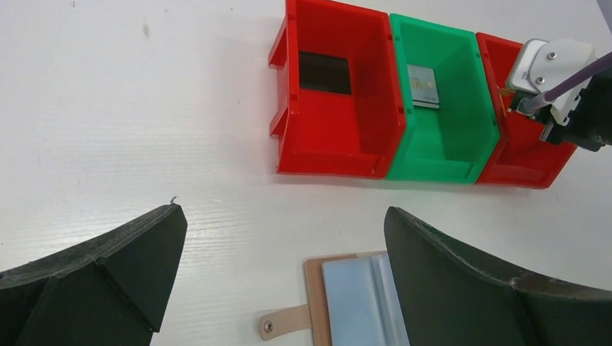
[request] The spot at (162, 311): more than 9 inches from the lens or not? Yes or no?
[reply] no
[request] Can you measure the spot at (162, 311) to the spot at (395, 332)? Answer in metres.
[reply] 0.298 metres
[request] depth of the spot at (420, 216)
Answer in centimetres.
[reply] 42.6 centimetres
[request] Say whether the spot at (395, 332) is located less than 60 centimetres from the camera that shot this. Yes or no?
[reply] yes
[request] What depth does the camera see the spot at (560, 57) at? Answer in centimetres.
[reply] 28.9 centimetres
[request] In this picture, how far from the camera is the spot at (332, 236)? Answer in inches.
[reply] 15.0 inches
